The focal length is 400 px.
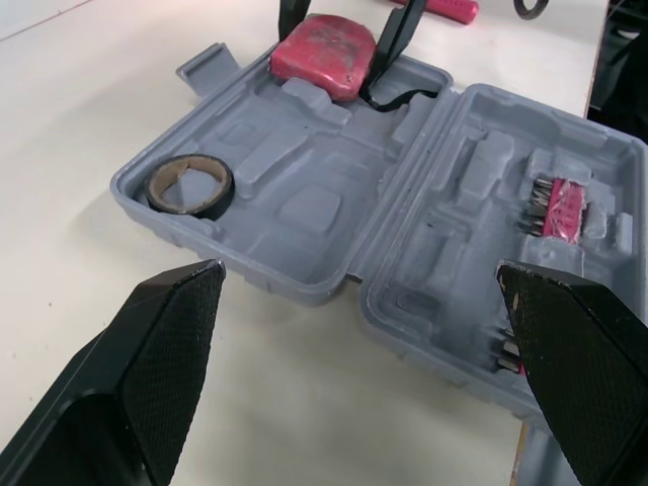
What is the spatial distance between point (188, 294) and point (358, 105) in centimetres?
21.7

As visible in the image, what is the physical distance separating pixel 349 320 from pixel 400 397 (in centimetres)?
3.8

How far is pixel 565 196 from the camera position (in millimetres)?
213

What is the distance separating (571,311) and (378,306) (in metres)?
0.092

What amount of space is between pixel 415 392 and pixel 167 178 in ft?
0.520

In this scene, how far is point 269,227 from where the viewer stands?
19.8cm

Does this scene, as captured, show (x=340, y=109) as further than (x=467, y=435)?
Yes

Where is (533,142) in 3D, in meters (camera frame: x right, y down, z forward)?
(0.133, -0.064, 0.251)

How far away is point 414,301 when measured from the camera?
6.96 inches

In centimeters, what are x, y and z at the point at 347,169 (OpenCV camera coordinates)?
(1.3, -4.2, 22.7)

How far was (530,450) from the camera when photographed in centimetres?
14.5

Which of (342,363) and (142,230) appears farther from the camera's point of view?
(142,230)

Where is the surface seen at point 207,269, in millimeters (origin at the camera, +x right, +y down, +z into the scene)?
(-27, 6, 92)

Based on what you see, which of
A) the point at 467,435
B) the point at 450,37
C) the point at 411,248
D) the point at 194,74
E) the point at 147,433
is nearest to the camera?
the point at 147,433

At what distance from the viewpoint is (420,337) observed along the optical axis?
15.3 cm

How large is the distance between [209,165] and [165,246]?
0.049 m

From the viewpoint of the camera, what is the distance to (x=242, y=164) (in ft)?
0.702

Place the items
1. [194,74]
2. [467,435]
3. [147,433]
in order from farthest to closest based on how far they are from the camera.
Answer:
[194,74] > [467,435] > [147,433]

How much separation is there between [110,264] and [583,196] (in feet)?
0.808

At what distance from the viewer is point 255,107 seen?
25.1 cm

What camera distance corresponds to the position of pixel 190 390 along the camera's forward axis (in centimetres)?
7.8

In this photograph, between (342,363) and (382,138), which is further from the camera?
(382,138)

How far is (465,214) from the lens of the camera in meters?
0.209
